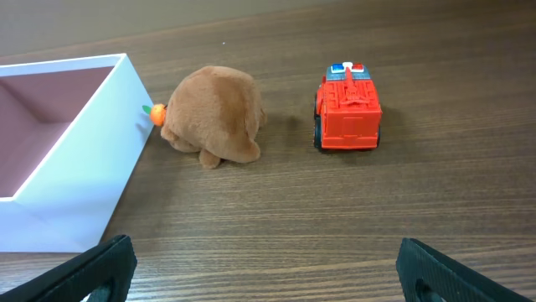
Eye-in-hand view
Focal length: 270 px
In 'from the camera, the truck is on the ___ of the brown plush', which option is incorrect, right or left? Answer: Left.
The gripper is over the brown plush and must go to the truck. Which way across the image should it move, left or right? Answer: Right.
